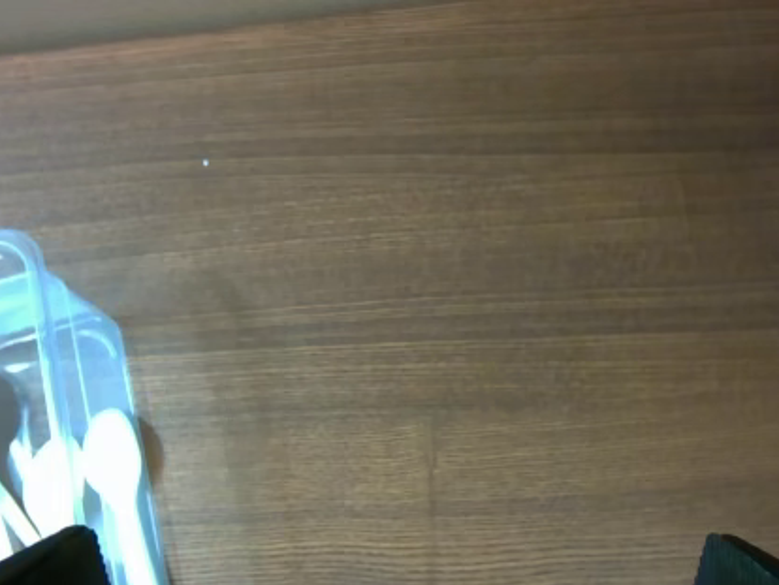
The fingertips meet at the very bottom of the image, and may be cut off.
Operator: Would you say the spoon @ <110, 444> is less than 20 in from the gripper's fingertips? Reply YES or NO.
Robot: YES
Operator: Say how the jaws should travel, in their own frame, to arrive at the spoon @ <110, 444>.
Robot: left 6.5 in, then down 5.0 in, then forward 8.4 in
